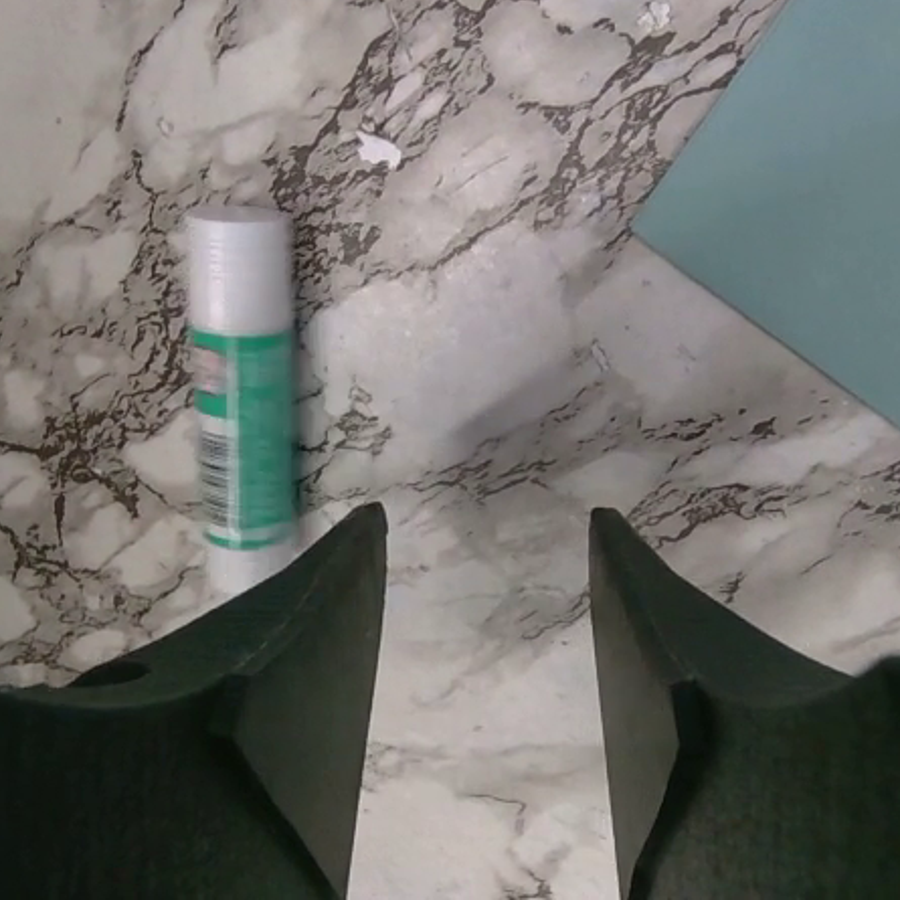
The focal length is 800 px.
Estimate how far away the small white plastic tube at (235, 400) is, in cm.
16.2
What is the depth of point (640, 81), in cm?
13.6
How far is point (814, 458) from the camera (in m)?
0.152
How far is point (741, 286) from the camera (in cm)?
14.4
